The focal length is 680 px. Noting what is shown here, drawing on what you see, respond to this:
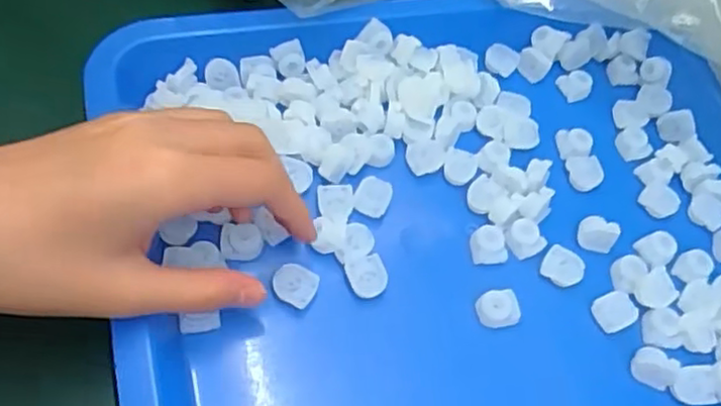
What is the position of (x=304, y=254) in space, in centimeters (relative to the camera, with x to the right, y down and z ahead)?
(-2.5, 2.3, 31.0)

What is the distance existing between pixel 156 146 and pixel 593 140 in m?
0.24

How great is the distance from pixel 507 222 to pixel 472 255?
0.080ft

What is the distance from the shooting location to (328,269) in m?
0.31

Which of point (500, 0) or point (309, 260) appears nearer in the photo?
point (309, 260)

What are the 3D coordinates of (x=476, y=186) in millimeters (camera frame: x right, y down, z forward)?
(58, -8, 339)

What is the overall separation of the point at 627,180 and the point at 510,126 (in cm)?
6.9

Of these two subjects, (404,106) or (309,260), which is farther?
(404,106)

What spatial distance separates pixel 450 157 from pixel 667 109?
13.8 centimetres

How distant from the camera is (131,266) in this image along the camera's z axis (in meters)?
0.24

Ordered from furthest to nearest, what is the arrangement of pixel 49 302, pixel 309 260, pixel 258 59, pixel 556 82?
pixel 556 82 > pixel 258 59 > pixel 309 260 > pixel 49 302

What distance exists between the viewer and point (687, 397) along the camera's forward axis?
300 millimetres

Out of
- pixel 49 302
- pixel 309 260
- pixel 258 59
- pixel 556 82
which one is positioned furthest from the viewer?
pixel 556 82

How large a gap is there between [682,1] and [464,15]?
111 millimetres

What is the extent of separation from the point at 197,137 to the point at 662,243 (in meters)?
0.23

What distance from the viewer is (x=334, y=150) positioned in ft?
1.08

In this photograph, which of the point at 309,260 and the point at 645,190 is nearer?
the point at 309,260

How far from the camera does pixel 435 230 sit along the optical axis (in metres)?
0.33

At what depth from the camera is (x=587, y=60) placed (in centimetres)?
40.8

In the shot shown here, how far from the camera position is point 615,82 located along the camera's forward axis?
41.2cm

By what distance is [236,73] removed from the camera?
345 millimetres

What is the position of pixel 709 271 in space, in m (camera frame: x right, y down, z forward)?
(0.170, 0.033, 0.332)

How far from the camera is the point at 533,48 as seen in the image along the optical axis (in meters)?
0.39
